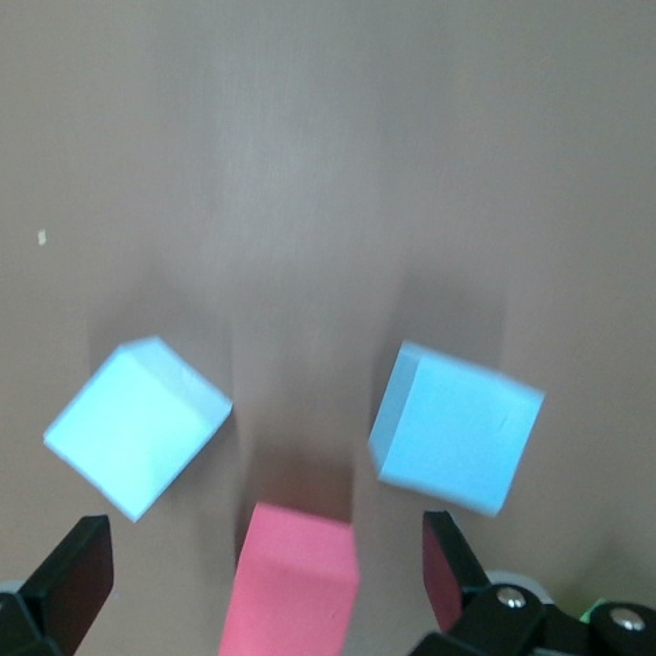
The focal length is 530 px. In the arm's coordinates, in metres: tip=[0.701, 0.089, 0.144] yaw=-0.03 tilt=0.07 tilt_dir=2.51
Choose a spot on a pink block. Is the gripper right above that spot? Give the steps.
Pink block: at (297, 577)
Going straight down, the gripper lands at: (296, 412)
Offset right in the image ≈ 0.004 m
Offset up in the image ≈ -0.068 m
Image right, in the arm's axes = (cos(yaw), sin(yaw)) = (cos(-0.03), sin(-0.03)) = (1.000, -0.030)
Image up, in the arm's axes = (-sin(yaw), cos(yaw)) = (0.030, 1.000)
Move = offset right × image right + offset up × image up = 0.004 × (1.000, -0.030) + (-0.068) × (0.030, 1.000) = (0.002, -0.068) m
Goal = tip + move = (0.701, 0.089) + (0.002, -0.068) = (0.703, 0.021) m
Distance to move = √(0.002² + (-0.068)²) = 0.068 m
Lined up (within 0.02 m)? 0.068 ≥ 0.02, so no
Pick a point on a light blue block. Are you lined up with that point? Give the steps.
Light blue block: at (145, 413)
Going straight down, the gripper lands at: (296, 412)
Offset right in the image ≈ -0.068 m
Offset up in the image ≈ 0.014 m
Image right, in the arm's axes = (cos(yaw), sin(yaw)) = (cos(-0.03), sin(-0.03)) = (1.000, -0.030)
Image up, in the arm's axes = (-sin(yaw), cos(yaw)) = (0.030, 1.000)
Move = offset right × image right + offset up × image up = -0.068 × (1.000, -0.030) + 0.014 × (0.030, 1.000) = (-0.068, 0.016) m
Goal = tip + move = (0.701, 0.089) + (-0.068, 0.016) = (0.633, 0.105) m
Distance to move = √((-0.068)² + 0.016²) = 0.070 m
Lined up (within 0.02 m)? 0.070 ≥ 0.02, so no
